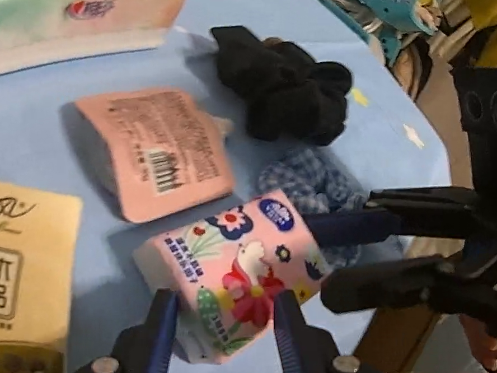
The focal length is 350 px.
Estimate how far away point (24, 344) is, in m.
0.085
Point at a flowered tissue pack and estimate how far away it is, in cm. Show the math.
Position in the image: (237, 275)
Opposite edges: (209, 217), (265, 331)
Apparent size = √((265 - 209)² + (331 - 217)²) = 127 px
Real size ≈ 5.0 cm
Distance = focal length · real size / apparent size = 350 · 5.0 / 127 = 13.8 cm
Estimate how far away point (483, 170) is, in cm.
15.8
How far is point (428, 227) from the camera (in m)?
0.174
